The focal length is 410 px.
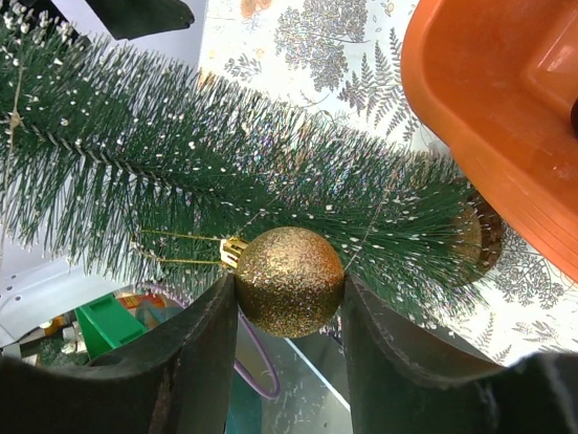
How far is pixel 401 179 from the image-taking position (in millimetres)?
216

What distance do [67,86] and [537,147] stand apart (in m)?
0.236

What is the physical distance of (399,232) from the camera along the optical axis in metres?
0.213

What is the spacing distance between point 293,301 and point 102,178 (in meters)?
0.097

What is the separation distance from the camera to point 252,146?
0.187 m

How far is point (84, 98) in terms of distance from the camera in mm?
158

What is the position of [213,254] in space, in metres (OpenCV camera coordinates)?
(-0.036, 0.018, 0.192)

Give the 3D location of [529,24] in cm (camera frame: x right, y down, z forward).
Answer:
(15.2, -12.2, 26.0)

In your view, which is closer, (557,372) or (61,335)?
(557,372)

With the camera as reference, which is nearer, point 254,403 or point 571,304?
point 571,304

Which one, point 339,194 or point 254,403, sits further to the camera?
point 254,403

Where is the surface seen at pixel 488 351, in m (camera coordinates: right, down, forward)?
(0.166, 0.112, 0.334)

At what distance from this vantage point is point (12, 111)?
149 mm

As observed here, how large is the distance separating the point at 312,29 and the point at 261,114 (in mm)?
331

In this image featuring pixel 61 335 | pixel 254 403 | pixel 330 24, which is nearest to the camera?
pixel 330 24

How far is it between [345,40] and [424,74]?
0.702 feet

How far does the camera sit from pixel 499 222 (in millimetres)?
309

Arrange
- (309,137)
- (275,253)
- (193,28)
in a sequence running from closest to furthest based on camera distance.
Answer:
(275,253), (309,137), (193,28)

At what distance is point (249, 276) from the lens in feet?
0.440

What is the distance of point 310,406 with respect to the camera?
0.523 m

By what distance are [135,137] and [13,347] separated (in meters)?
0.450

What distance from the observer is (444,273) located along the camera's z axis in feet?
0.778

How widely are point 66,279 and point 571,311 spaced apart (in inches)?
19.23
